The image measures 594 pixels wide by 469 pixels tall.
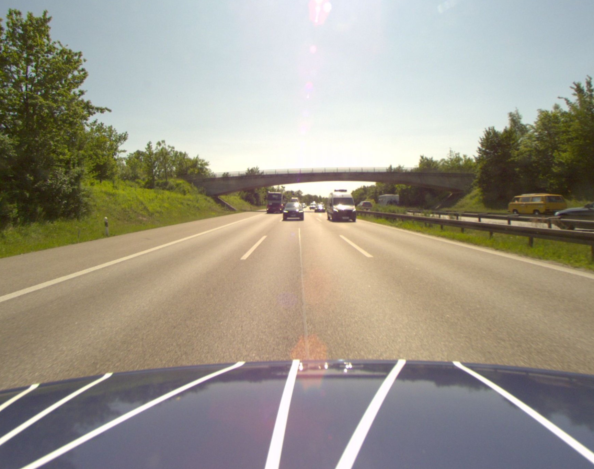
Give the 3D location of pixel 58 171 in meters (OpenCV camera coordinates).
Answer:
(-14.85, -3.93, 19.08)

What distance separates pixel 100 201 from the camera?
71.8 ft

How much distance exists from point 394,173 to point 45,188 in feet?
186

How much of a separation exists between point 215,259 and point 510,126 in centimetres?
5944

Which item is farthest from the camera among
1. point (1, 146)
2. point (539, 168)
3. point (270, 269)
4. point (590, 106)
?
point (539, 168)

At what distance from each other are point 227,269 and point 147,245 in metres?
6.76

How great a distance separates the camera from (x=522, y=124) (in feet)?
163

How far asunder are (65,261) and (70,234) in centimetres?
971

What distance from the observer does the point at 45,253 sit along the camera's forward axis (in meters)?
11.9

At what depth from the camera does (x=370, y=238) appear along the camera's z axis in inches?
554

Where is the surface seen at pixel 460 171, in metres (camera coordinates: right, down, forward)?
(32.70, -12.72, 61.75)

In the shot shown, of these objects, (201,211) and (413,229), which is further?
(201,211)

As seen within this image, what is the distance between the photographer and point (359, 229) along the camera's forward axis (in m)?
19.0

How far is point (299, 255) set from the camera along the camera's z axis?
9.93 meters

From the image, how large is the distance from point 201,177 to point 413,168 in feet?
141

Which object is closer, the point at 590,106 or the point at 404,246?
the point at 404,246

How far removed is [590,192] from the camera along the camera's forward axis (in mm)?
33506

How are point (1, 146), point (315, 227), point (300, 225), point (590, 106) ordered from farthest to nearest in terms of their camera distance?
point (590, 106), point (300, 225), point (315, 227), point (1, 146)

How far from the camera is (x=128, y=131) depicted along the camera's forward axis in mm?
52934

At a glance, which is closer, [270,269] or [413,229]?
[270,269]

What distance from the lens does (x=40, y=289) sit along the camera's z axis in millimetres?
6714

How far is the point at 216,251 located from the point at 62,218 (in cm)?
1375

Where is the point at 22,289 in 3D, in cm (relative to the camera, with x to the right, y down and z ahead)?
(-589, 114, 683)
